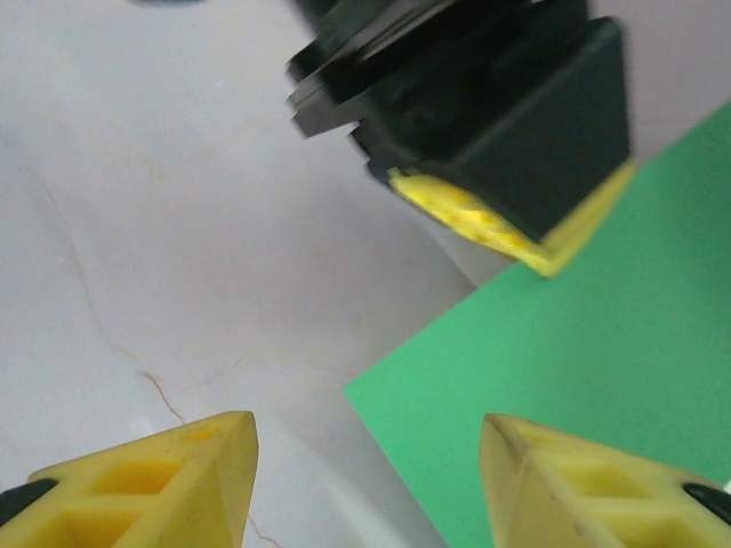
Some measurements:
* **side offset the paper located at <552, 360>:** right: 6cm
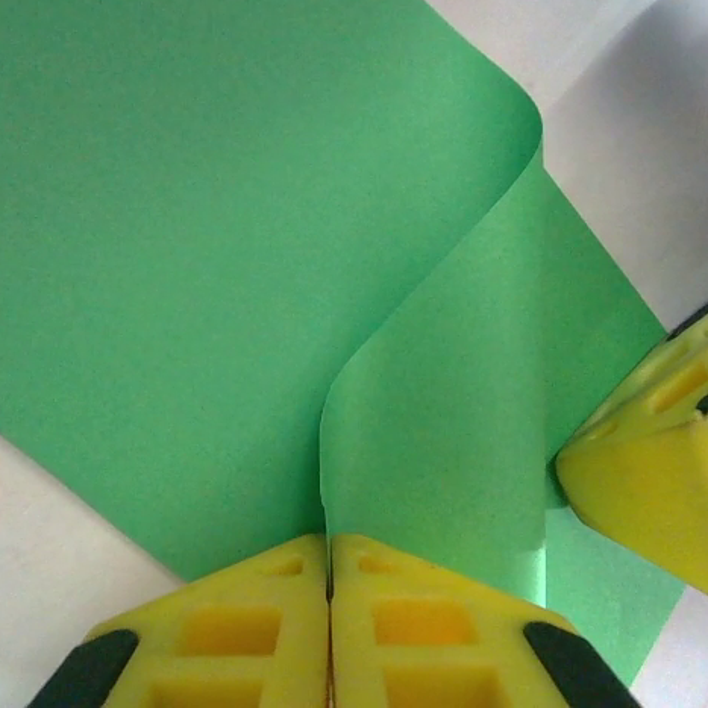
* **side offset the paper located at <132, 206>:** left: 3cm
